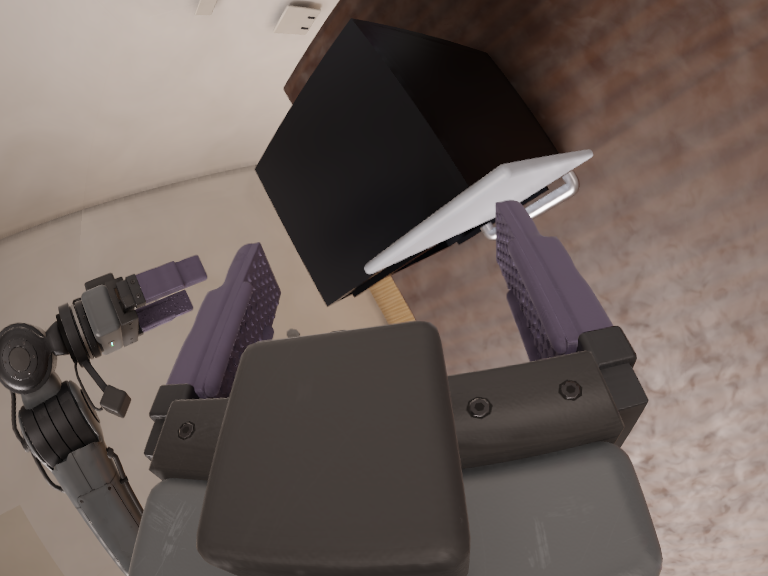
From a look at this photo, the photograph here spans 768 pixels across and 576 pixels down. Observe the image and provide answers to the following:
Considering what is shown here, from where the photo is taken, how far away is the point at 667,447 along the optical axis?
1.495 feet

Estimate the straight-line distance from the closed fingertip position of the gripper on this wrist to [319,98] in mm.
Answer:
258

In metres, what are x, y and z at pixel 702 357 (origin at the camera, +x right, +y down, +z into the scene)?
(0.426, 0.093, 0.391)

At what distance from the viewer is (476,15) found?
44.1 cm

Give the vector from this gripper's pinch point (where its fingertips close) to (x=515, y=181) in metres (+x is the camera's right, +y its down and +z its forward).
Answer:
(0.075, -0.043, 0.045)

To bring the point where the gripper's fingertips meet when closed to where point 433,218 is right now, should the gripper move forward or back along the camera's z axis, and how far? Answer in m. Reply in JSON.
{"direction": "forward", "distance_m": 0.057}

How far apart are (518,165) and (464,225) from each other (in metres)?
0.114

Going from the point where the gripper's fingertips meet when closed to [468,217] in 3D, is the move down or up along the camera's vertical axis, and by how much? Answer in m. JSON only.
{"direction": "up", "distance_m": 0.032}

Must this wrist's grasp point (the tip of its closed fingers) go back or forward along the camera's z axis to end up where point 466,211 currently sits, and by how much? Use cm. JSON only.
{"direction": "forward", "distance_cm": 6.0}

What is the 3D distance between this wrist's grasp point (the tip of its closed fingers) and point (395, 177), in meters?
0.179

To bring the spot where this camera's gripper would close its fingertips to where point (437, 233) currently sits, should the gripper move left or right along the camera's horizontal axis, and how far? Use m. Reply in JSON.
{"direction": "right", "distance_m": 0.036}

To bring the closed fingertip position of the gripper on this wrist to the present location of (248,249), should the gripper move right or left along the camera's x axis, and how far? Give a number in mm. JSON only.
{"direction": "left", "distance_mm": 53}

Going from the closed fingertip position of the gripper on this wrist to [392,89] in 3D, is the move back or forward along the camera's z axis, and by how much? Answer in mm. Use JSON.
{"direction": "forward", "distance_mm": 129}

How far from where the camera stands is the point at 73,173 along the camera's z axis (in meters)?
1.021

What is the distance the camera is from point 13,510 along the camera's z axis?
71.1 cm

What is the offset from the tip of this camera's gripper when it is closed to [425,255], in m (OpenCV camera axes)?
(0.063, -0.033, 0.417)

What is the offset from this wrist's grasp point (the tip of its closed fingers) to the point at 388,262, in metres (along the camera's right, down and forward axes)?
(0.004, -0.001, 0.100)

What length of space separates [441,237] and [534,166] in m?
0.105

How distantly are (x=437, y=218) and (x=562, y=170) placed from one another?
153mm

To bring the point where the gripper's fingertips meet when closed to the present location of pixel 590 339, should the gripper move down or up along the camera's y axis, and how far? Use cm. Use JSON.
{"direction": "down", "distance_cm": 2.8}
